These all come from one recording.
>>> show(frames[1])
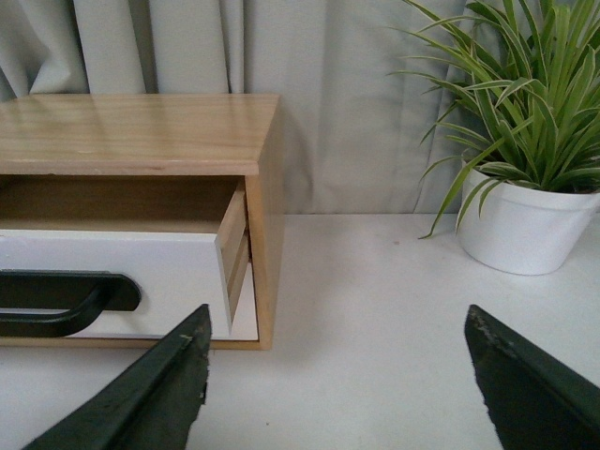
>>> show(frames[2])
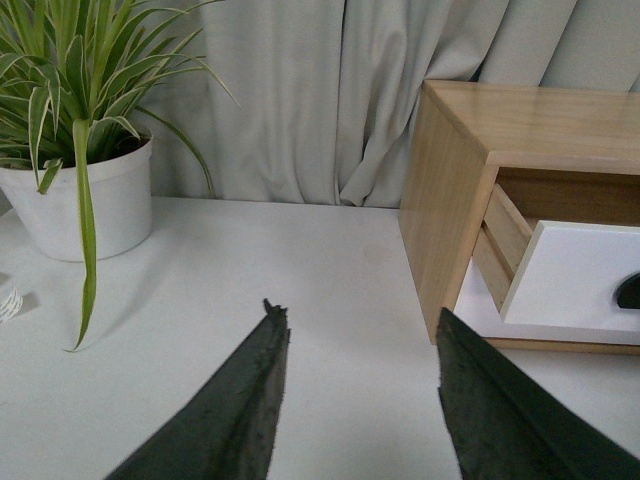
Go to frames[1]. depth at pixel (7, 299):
0.232m
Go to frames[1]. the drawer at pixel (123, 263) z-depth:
0.221m
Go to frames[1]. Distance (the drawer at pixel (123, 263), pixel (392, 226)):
0.463m
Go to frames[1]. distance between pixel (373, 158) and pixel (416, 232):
0.135m
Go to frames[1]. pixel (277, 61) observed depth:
0.500m
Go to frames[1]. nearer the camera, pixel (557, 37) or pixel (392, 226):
pixel (557, 37)
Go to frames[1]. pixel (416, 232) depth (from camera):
0.592m
